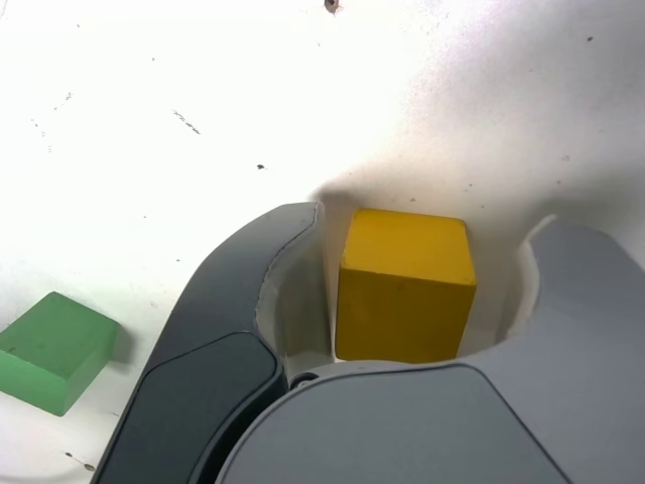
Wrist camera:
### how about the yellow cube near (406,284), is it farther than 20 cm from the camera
Nope.

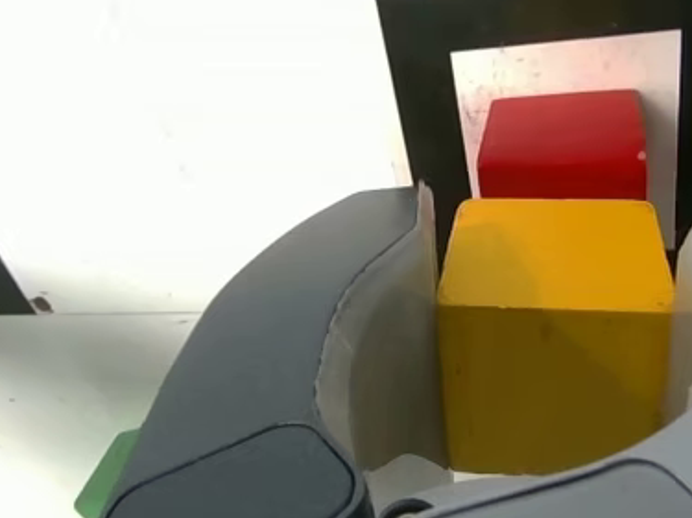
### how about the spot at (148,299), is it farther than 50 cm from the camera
Nope.

